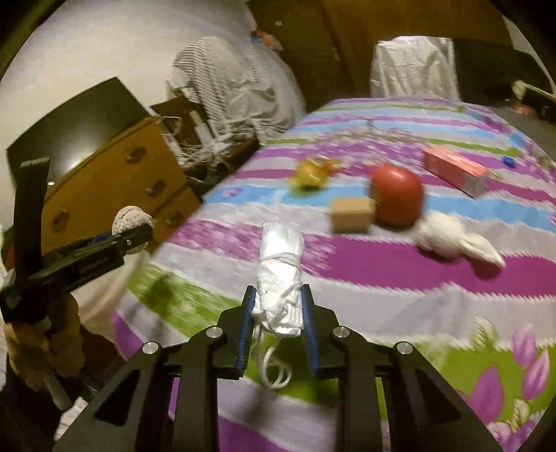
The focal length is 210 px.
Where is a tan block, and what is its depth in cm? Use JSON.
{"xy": [351, 214], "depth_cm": 21.9}
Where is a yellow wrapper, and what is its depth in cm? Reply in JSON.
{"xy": [310, 172], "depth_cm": 31.9}
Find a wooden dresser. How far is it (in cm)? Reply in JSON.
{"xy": [114, 180], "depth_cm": 67.1}
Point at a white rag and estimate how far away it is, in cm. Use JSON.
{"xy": [448, 238], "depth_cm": 14.7}
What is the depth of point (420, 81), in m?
0.88
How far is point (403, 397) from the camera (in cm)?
4.4
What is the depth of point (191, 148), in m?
1.24
